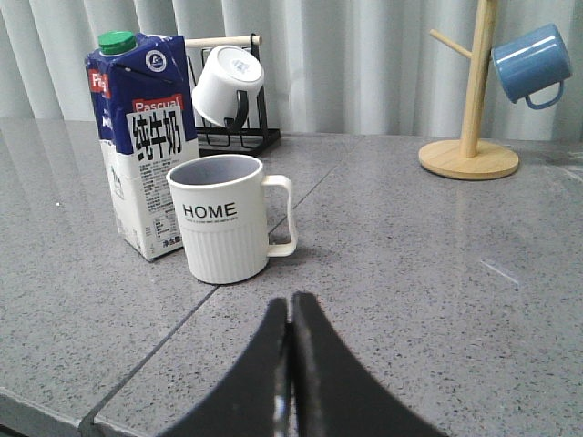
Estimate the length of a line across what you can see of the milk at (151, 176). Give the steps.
Actual size ≈ 19.5 cm
Edge pixels: (133, 46), (163, 255)
Size in the image = √((163 - 133)² + (255 - 46)²) = 211 px
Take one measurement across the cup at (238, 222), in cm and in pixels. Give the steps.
Actual size ≈ 11.5 cm
Edge pixels: (222, 155), (252, 276)
Size in the image = √((252 - 222)² + (276 - 155)²) = 125 px
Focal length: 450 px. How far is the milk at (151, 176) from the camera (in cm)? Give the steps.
Depth = focal length × actual size / size in the image = 450 × 19.5 / 211 = 41.6 cm
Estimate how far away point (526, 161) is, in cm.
61.4
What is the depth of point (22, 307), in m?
0.39
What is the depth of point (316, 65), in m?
0.76
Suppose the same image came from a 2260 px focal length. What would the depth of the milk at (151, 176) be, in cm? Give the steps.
Depth = focal length × actual size / size in the image = 2260 × 19.5 / 211 = 208.9 cm
